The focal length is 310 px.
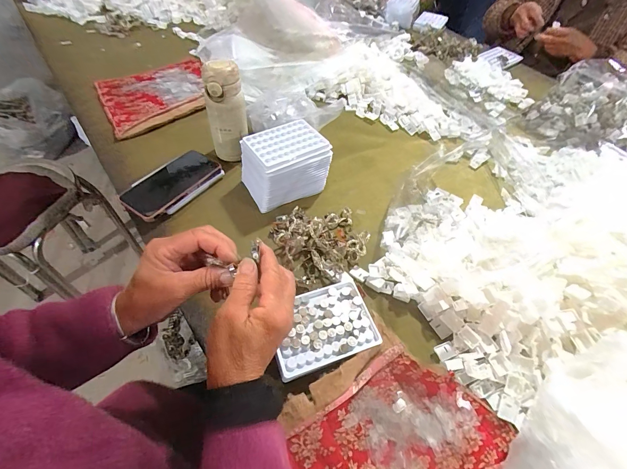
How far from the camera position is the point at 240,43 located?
869 mm

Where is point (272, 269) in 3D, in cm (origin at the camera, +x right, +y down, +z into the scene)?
(-4.1, 3.5, 30.8)

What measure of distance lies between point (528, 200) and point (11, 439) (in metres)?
0.78

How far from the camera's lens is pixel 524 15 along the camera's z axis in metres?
1.09

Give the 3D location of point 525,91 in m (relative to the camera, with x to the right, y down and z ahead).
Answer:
(0.619, -0.419, 0.895)

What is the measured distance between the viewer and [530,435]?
305 millimetres

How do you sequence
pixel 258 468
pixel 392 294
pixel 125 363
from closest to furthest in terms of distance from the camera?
pixel 258 468
pixel 392 294
pixel 125 363

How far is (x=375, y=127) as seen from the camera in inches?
29.44

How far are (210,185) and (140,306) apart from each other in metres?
0.31

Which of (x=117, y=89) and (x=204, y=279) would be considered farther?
(x=117, y=89)

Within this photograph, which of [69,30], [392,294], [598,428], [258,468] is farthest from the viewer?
[69,30]

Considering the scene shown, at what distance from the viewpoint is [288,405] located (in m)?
0.35

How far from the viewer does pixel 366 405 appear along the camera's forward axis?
0.37 metres

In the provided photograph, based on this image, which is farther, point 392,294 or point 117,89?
point 117,89

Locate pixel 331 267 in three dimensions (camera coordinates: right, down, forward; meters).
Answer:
(0.029, 0.052, 0.481)

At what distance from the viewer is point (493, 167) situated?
0.68 metres

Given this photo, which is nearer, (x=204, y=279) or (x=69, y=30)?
(x=204, y=279)

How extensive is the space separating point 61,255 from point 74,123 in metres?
0.83

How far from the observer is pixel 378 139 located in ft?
2.37

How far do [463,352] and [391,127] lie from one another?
0.54 meters

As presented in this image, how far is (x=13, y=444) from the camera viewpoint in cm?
21.4

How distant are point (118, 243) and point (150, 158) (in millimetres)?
880

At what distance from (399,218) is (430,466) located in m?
0.35
